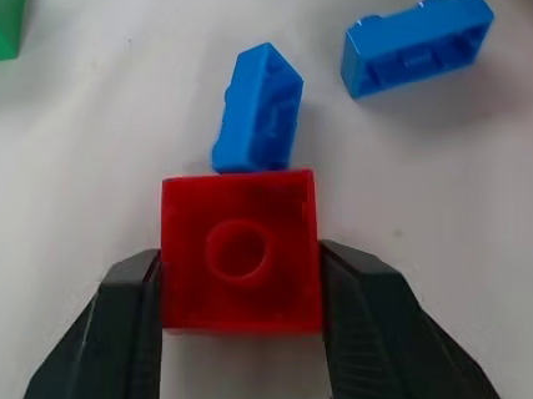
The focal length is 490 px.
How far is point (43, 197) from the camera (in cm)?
13.1
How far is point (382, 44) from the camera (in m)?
0.11
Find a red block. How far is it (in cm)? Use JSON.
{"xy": [241, 249], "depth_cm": 9.4}
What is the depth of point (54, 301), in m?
0.12
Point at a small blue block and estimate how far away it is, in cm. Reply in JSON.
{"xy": [259, 109], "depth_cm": 11.0}
